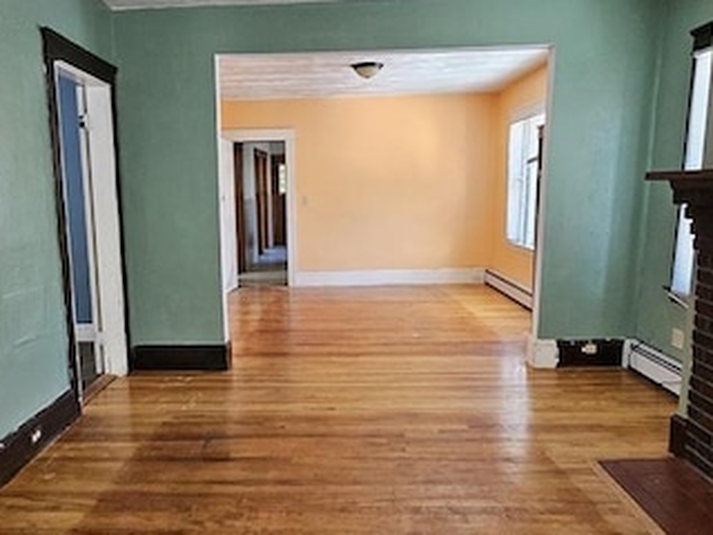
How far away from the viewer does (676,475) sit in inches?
96.4

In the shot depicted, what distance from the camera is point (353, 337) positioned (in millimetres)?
4891

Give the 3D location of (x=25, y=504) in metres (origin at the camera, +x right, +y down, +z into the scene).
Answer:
(-1.35, 0.97, 2.19)

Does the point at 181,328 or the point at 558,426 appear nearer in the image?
the point at 558,426

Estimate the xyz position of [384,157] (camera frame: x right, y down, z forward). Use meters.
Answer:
(0.33, -1.42, 7.46)

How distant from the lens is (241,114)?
727 cm

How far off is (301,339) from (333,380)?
3.69 ft

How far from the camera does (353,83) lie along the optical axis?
20.6ft

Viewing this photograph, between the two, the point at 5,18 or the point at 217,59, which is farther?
the point at 217,59

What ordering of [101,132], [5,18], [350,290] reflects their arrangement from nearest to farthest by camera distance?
[5,18] < [101,132] < [350,290]

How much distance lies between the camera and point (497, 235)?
292 inches

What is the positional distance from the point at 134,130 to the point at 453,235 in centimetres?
481

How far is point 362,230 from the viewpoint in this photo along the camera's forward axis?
298 inches

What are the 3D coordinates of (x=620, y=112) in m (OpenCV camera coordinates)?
(1.72, -1.01, 3.89)

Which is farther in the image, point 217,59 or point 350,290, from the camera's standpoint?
point 350,290

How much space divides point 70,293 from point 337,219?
4795 mm

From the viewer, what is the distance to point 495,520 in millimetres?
2140

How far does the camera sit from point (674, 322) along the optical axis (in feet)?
11.8

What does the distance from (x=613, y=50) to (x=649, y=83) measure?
33 cm

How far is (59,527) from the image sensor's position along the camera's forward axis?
2038 millimetres

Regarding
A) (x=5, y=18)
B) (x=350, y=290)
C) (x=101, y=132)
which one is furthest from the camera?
(x=350, y=290)

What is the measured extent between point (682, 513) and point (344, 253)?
5.73m

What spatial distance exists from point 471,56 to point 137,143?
117 inches
